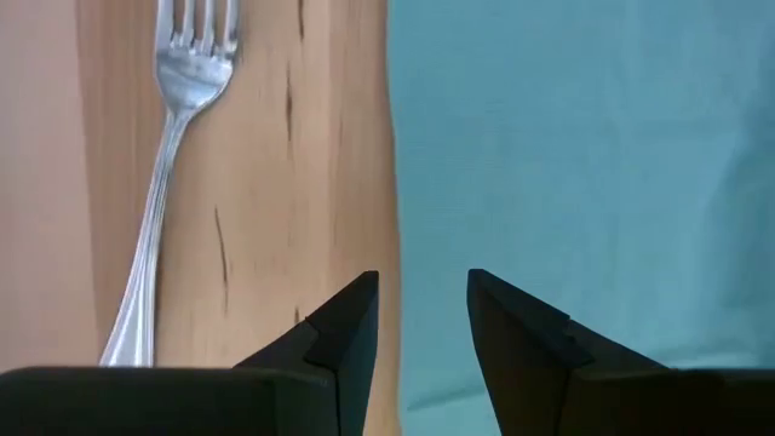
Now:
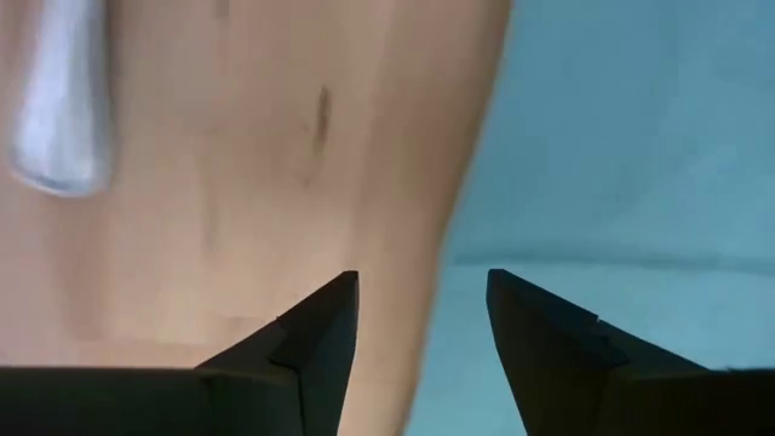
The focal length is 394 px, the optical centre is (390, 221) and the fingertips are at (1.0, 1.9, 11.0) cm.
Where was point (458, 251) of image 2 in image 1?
[408, 400]
